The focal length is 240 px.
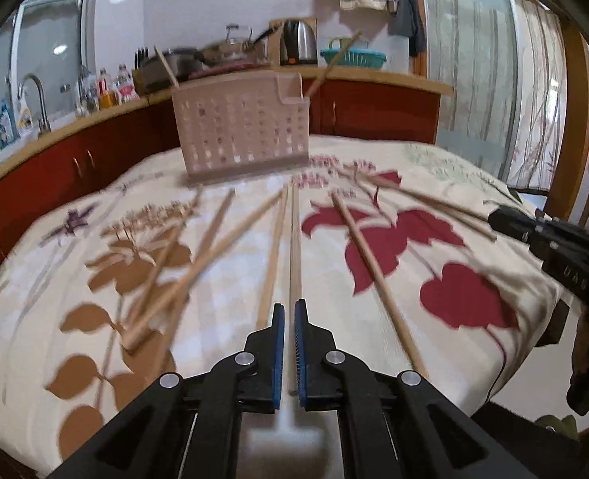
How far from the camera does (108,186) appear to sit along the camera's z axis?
2.235 feet

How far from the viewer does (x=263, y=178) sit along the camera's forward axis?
33.1cm

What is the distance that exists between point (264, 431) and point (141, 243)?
0.216 meters

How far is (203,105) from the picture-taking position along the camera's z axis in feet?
0.837

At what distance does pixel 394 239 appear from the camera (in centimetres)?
21.2

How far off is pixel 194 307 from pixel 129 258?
10.7cm

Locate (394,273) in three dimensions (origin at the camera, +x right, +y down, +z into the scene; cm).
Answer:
(7.8, 2.6, 17.7)

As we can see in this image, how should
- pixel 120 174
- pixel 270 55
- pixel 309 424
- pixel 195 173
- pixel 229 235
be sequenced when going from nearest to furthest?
pixel 309 424
pixel 229 235
pixel 195 173
pixel 120 174
pixel 270 55

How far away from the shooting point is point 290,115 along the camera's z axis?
0.995 ft

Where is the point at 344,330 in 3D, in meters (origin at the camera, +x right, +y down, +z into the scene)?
(0.031, 0.055, 0.138)

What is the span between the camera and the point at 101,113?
0.570 metres

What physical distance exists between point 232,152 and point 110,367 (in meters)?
0.283

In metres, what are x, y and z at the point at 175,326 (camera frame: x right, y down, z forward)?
(-0.080, 0.058, 0.141)

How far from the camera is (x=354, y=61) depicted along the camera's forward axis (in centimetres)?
77.6

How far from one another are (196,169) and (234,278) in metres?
0.200

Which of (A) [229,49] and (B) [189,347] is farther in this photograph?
(A) [229,49]

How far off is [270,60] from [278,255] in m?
1.241

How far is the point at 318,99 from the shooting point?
2.181 ft

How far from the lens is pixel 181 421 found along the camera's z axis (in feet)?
0.169

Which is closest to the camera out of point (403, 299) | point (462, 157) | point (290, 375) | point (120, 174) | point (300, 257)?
point (290, 375)

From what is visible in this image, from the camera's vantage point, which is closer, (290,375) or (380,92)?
(290,375)

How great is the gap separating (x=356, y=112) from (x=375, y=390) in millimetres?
773
